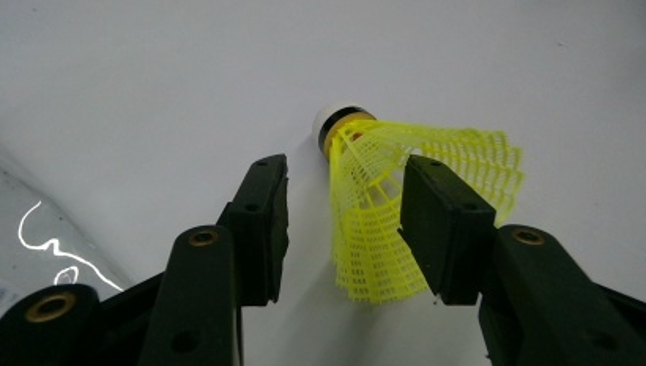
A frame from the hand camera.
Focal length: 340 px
Point to the skirt.

(374, 223)

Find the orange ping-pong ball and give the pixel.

Not in view.

